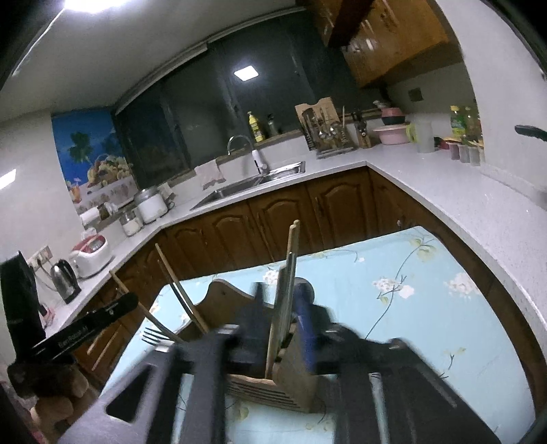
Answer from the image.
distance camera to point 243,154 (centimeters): 161
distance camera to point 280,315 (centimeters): 12
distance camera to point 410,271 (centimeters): 34
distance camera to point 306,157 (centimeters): 154
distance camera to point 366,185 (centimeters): 108
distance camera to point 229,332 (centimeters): 8
